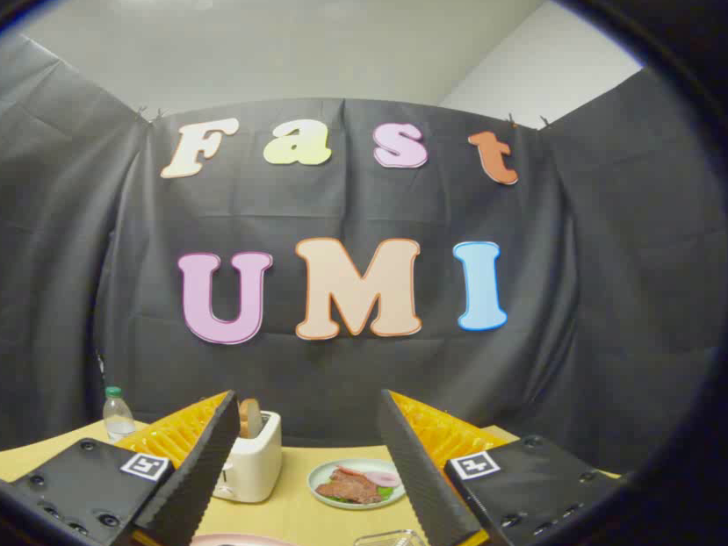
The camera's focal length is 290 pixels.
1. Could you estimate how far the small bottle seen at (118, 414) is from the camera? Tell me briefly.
About 12.0in.
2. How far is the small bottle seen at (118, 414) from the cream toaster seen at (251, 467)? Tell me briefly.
Looks like 10.8in.
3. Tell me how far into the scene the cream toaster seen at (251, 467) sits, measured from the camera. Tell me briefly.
It's about 12.3in away.
